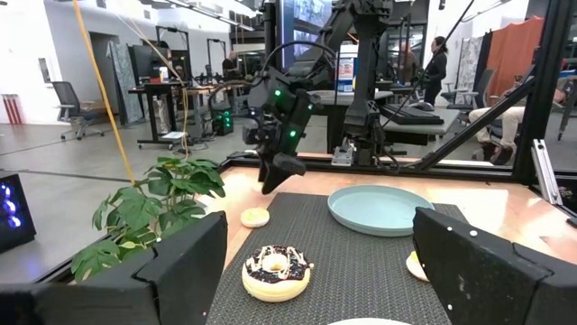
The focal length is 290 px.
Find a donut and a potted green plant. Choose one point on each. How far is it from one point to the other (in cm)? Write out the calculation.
Donut: pixel (277, 267), depth: about 35.1 cm
Potted green plant: pixel (153, 208), depth: about 36.2 cm
Offset across the image: about 16.9 cm
Depth offset = 36.2 - 35.1 = 1.1 cm
Straight-line distance = sqrt(offset across the image^2 + depth offset^2) = sqrt(16.9^2 + 1.1^2) = 16.9 cm
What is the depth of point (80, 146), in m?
4.453
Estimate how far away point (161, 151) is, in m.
3.926
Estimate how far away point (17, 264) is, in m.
1.735
